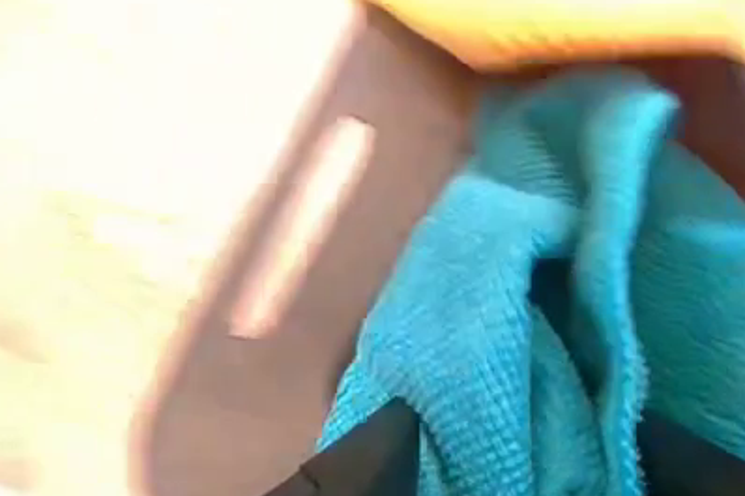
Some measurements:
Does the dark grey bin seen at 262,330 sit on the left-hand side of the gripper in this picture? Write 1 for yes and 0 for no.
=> 1
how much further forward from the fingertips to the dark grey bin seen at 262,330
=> I'd say 97 millimetres.
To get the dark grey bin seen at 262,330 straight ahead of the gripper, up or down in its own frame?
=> Shift down.
